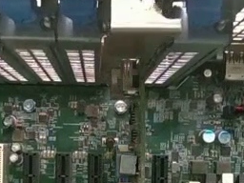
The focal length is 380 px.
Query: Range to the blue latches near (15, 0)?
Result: 12.3cm
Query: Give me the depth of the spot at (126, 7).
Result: 12.7cm
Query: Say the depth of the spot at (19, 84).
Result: 23.8cm
